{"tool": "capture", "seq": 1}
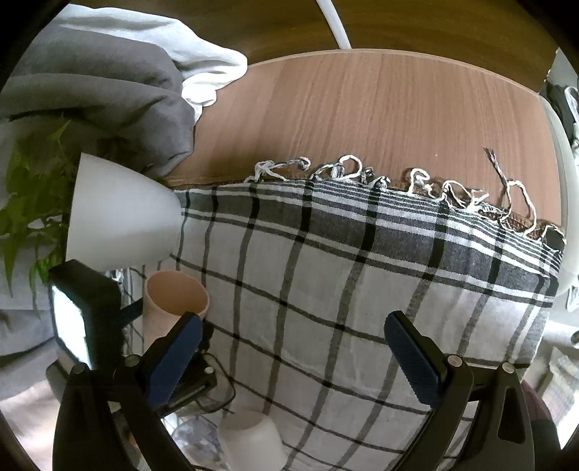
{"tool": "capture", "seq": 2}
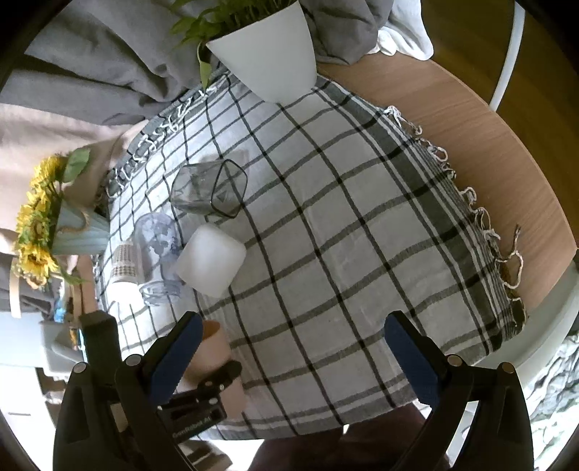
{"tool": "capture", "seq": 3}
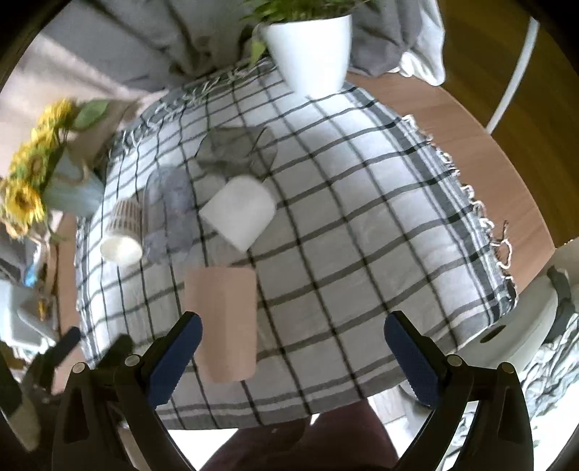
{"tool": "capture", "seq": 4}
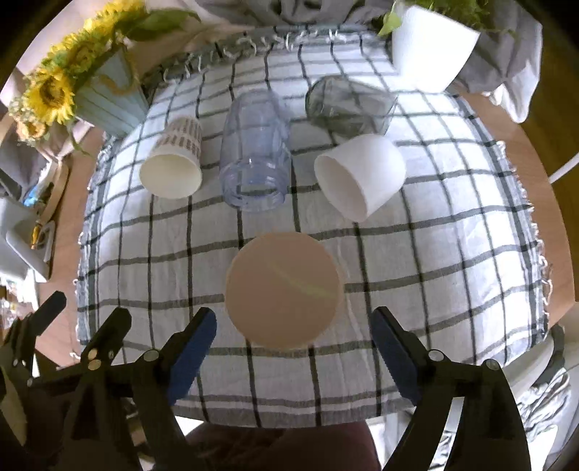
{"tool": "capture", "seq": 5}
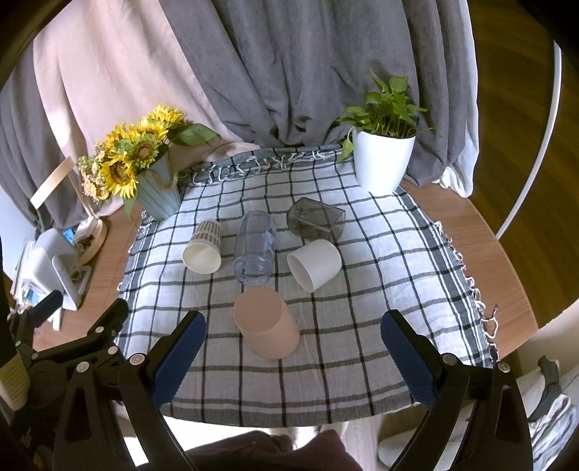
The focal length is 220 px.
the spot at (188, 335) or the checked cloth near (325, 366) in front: the spot at (188, 335)
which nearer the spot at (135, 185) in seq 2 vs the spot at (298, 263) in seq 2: the spot at (298, 263) in seq 2
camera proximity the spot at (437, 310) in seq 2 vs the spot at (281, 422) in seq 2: the spot at (437, 310) in seq 2
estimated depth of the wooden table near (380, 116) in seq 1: 16.5 centimetres
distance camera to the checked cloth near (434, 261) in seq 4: 19.2 centimetres
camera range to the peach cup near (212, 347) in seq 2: 18.1 centimetres
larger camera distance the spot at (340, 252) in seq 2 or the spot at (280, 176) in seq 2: the spot at (280, 176) in seq 2
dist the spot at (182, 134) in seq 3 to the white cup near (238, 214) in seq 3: 29.3 centimetres
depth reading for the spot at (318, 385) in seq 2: 20.4 centimetres
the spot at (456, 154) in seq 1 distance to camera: 13.5 centimetres
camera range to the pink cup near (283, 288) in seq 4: 10.0 centimetres
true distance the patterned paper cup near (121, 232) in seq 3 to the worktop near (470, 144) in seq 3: 54.9 centimetres
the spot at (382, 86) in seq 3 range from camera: 31.5 centimetres
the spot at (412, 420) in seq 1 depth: 13.3 centimetres
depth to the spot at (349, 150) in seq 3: 27.4 centimetres
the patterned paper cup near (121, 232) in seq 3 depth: 23.8 centimetres
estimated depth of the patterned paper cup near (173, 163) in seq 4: 19.0 centimetres
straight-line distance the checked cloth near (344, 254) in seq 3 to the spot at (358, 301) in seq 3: 5.3 centimetres
